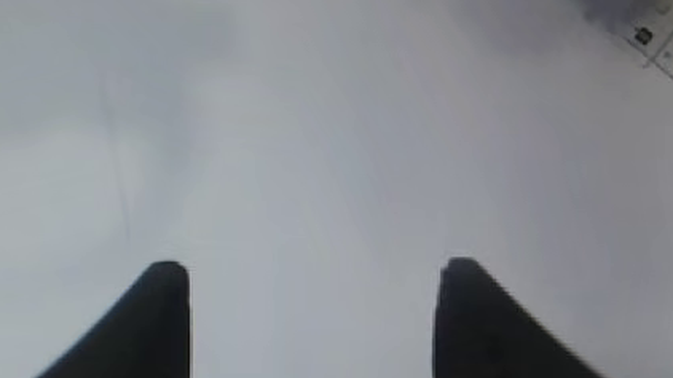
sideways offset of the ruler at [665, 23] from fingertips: 12 centimetres to the right
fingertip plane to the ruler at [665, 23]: 17 centimetres
